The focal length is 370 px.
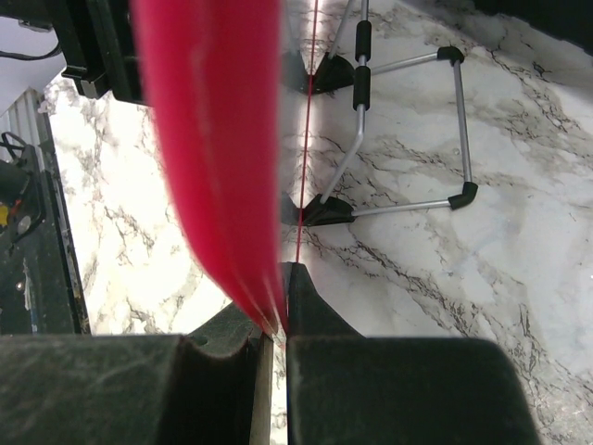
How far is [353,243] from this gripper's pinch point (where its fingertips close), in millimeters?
168

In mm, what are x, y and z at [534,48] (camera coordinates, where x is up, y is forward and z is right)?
(145, 296, 194)

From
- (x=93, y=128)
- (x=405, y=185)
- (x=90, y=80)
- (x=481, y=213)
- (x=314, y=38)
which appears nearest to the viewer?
(x=90, y=80)

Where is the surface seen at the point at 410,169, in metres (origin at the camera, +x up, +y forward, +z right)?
(0.047, 0.310, 0.095)

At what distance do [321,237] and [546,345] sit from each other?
0.18m

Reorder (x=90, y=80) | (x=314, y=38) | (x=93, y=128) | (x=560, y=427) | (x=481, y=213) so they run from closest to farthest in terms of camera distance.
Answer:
(x=90, y=80)
(x=560, y=427)
(x=481, y=213)
(x=314, y=38)
(x=93, y=128)

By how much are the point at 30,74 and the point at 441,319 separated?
894mm

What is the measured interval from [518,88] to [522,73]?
0.047 feet

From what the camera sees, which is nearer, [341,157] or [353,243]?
[353,243]

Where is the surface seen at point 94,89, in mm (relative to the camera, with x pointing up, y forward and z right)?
(63, 168, -96)

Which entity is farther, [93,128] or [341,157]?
[93,128]

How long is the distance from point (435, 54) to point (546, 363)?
270 millimetres

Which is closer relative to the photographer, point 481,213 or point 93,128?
point 481,213

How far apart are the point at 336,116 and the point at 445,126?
0.11 meters

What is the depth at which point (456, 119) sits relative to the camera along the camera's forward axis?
0.31m

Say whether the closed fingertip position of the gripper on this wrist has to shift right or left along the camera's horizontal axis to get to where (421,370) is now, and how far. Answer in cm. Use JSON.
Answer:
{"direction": "right", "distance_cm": 1.7}

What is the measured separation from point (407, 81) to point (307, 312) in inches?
12.24

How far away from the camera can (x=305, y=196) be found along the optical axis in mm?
347

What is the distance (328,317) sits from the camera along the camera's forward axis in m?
0.09

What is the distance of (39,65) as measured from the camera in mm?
733

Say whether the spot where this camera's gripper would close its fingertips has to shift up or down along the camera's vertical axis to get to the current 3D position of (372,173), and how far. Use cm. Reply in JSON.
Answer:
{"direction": "up", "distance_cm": 6.5}

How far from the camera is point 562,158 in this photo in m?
0.26

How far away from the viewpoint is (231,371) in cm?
4.5

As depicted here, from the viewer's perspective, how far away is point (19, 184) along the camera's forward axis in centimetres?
57.6

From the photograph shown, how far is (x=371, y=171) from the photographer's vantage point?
1.067 feet

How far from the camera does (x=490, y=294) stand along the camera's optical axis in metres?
0.25

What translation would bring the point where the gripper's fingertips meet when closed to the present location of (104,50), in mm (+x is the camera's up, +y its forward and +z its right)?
(98, 13, -82)
